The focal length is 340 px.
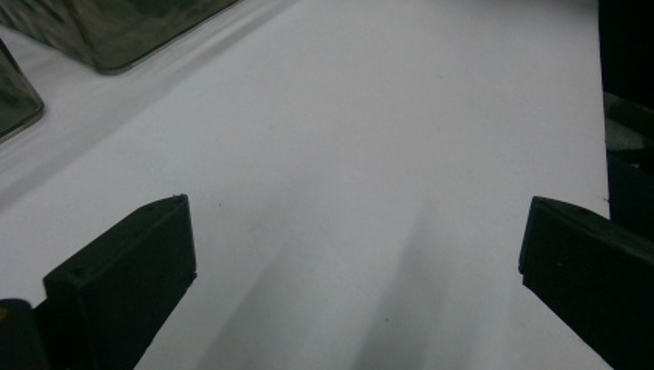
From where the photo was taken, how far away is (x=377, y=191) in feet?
0.519

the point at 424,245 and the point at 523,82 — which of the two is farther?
the point at 523,82

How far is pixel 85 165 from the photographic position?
145 millimetres

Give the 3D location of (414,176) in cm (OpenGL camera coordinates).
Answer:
(4.3, 0.4, -16.7)

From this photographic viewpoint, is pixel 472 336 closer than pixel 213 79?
Yes

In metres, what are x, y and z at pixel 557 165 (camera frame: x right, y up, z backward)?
(0.129, 0.011, -0.186)

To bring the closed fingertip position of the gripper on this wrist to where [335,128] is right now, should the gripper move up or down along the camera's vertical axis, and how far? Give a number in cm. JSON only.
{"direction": "up", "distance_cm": 3.8}

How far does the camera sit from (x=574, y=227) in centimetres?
7.1

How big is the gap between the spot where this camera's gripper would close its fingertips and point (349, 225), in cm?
3.3

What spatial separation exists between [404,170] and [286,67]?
0.099 metres

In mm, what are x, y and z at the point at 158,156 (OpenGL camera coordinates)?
(-77, 13, -153)

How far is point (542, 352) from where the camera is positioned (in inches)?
4.90

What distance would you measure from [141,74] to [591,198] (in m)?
0.251

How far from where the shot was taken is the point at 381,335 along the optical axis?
12.0 centimetres

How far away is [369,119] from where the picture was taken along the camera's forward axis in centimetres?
18.7

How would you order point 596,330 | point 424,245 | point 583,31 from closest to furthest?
1. point 596,330
2. point 424,245
3. point 583,31

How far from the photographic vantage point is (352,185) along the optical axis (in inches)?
6.23

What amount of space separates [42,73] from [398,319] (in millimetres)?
213

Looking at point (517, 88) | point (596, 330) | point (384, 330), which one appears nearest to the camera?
point (596, 330)

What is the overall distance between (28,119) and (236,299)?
13.0 centimetres

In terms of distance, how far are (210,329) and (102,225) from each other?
2.38 inches

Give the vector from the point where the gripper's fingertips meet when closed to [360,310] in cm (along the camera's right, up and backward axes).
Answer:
(0.3, -3.9, -1.1)

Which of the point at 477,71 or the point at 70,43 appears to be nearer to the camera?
the point at 70,43

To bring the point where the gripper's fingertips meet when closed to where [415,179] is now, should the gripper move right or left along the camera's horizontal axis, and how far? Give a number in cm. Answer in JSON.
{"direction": "right", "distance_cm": 3.4}

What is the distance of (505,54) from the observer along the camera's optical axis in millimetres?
252

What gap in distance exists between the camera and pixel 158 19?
18.6 centimetres

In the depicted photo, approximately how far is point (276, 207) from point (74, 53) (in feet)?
0.466
